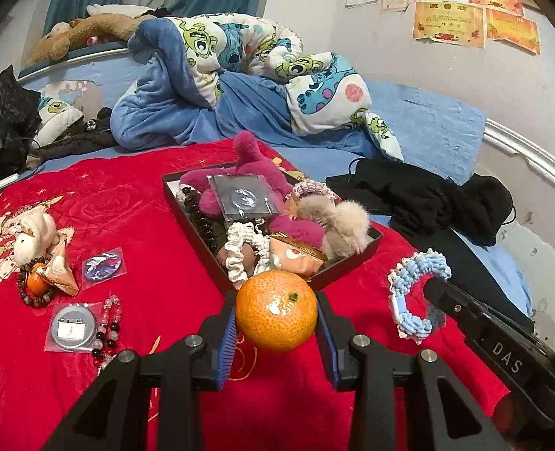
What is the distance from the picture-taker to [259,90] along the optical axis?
81.5cm

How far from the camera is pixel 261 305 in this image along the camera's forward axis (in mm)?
92

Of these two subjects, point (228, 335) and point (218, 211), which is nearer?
point (228, 335)

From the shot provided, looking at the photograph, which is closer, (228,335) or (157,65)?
(228,335)

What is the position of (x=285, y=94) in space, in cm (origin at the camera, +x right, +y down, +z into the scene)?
(3.2, -54.2, 84.9)

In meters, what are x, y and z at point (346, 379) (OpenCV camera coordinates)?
(0.022, 0.047, 0.058)

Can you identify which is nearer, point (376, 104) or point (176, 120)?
point (176, 120)

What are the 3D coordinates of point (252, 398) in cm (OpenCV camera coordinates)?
(-1.8, 12.8, 13.7)

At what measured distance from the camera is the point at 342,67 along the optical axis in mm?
772

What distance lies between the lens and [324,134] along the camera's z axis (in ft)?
2.887

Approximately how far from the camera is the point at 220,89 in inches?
30.40

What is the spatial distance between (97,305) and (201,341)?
0.196 metres

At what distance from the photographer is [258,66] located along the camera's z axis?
3.120ft

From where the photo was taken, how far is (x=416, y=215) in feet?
1.254

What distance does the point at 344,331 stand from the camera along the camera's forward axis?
80 mm

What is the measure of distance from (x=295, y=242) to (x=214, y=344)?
153 millimetres

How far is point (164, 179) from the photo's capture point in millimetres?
365

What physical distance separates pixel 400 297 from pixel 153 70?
90.3cm

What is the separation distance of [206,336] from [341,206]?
0.209m

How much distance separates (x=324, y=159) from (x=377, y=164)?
0.224 m

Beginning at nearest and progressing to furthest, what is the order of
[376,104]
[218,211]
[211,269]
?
1. [211,269]
2. [218,211]
3. [376,104]

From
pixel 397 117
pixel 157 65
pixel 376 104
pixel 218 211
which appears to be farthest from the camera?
pixel 376 104

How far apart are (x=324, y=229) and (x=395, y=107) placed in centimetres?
96.4
